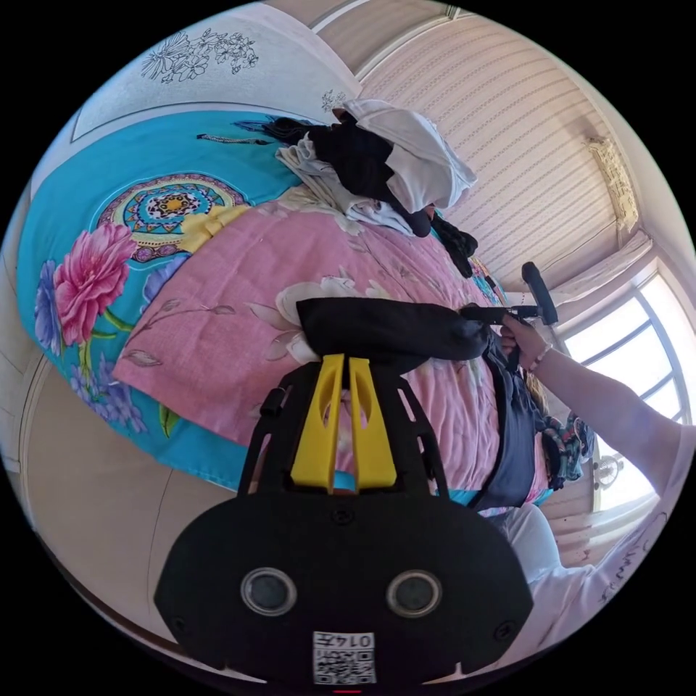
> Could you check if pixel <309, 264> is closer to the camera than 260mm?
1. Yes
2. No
1
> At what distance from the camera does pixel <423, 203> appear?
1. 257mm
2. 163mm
1
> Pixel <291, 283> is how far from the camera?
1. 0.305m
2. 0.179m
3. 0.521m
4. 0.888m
2
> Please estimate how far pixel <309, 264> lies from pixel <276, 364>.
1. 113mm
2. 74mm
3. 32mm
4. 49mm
1
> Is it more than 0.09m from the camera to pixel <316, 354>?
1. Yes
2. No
1
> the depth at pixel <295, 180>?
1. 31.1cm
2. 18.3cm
1
